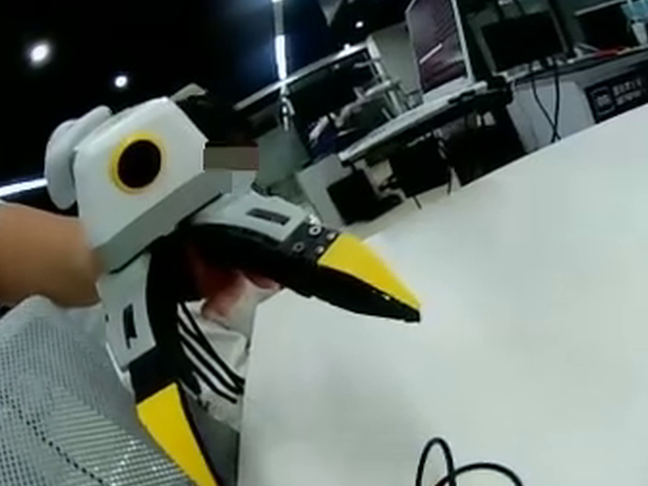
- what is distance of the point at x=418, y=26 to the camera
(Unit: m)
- 0.779m from the camera.
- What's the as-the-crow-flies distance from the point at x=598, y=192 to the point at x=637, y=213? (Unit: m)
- That's roughly 0.071m.
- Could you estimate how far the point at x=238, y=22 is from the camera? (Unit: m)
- The depth is 3.626m.
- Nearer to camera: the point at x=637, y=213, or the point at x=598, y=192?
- the point at x=637, y=213
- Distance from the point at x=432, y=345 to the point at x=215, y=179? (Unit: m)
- It's about 0.157m.
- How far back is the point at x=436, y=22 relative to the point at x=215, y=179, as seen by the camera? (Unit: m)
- It's 0.458m deeper.
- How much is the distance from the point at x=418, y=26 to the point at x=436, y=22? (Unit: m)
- Somewhere around 0.126m.
